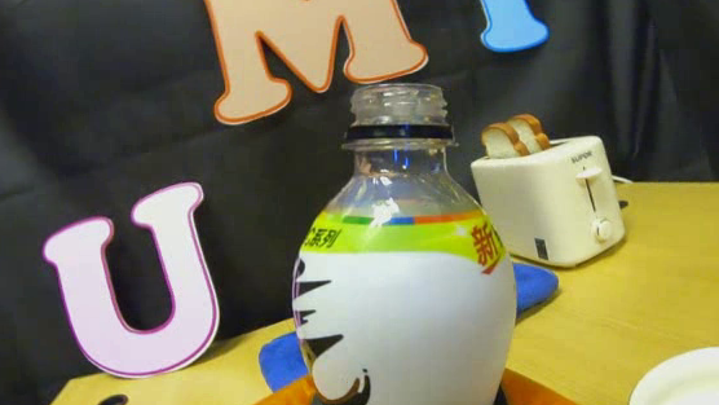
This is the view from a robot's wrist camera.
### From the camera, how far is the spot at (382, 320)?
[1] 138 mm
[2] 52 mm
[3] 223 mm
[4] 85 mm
4

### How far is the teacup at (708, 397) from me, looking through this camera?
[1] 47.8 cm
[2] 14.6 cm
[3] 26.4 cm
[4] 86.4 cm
2

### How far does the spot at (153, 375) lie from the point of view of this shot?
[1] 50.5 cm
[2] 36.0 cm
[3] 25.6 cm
1

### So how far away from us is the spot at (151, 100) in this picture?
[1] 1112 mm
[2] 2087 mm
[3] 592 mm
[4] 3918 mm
3

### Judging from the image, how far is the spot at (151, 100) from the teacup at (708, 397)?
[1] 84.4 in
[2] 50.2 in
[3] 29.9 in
3

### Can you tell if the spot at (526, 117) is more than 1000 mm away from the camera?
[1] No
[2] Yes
1

